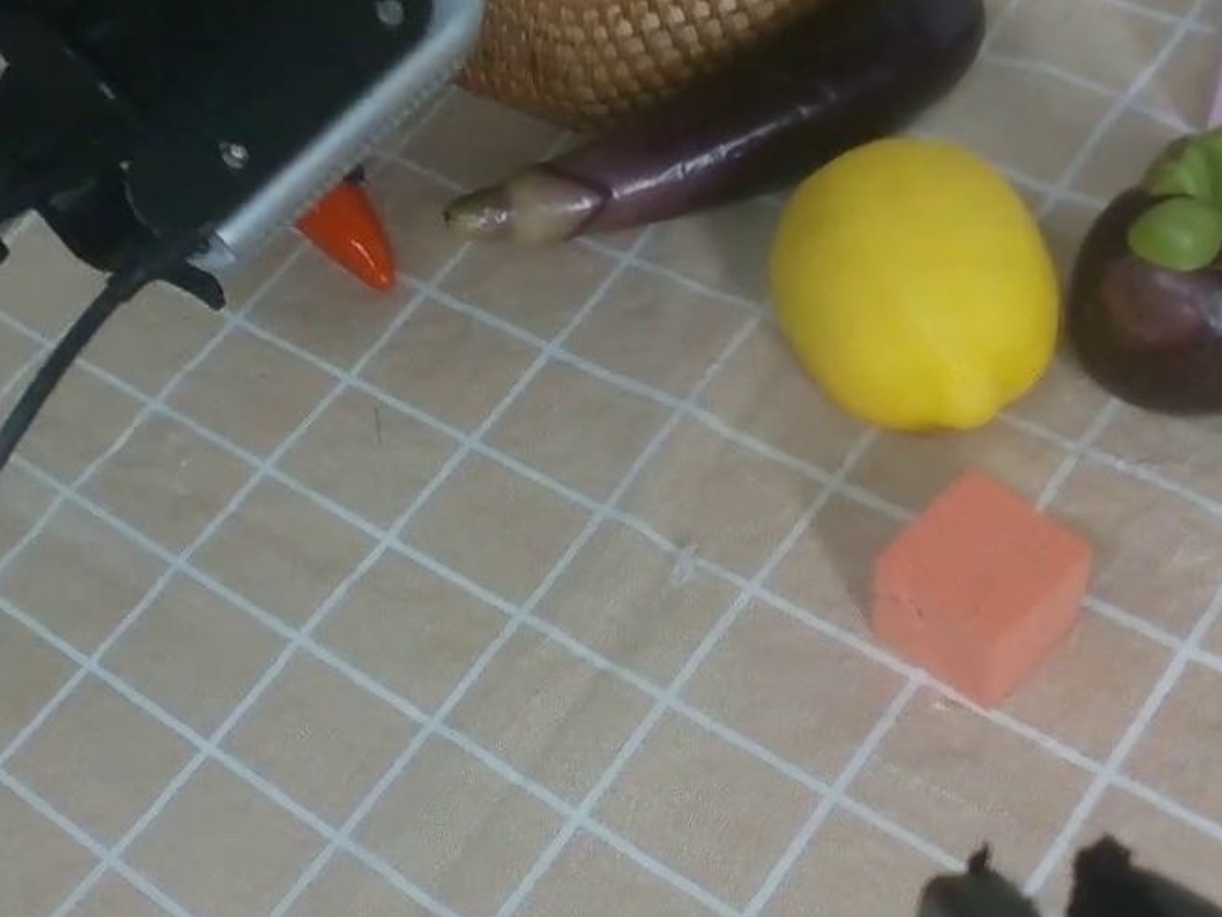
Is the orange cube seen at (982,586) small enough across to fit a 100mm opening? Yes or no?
yes

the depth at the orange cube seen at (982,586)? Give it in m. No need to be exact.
0.40m

